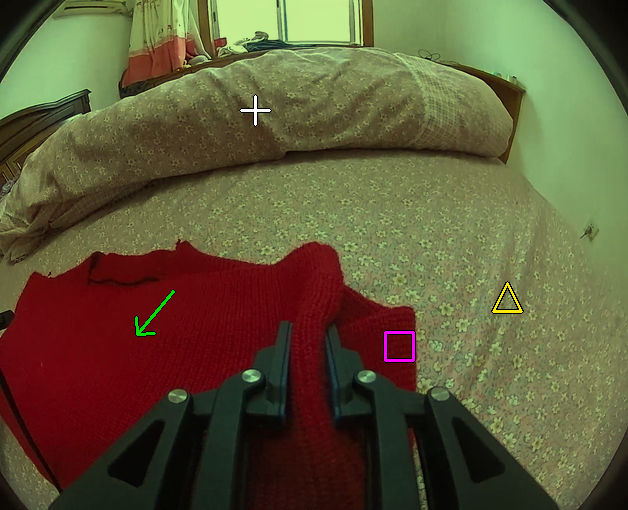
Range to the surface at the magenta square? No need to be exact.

11 cm.

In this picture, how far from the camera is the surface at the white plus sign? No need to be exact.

25 cm.

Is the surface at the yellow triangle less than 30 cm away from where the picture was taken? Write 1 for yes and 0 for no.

1

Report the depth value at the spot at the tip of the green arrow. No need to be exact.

13 cm.

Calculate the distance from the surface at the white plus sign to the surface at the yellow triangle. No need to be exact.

34 cm.

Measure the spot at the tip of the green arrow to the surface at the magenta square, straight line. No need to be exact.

17 cm.

